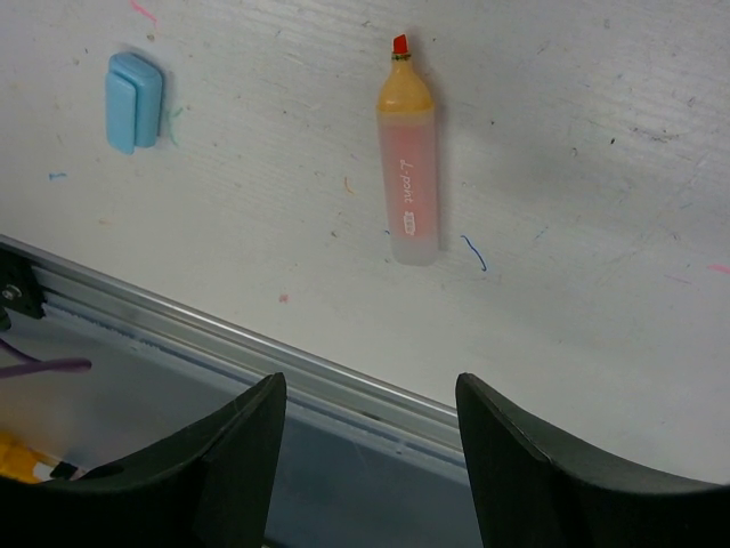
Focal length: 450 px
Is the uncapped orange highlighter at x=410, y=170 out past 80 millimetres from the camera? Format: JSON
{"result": true}
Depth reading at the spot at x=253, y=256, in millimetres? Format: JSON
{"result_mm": 276}
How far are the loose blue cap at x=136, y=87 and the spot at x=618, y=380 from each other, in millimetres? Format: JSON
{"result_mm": 293}
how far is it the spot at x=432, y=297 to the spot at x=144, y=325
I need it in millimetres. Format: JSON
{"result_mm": 251}
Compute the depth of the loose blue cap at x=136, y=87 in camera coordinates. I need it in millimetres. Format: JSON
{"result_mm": 201}
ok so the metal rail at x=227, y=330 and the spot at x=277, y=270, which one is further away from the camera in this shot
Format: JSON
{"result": "metal rail at x=227, y=330"}
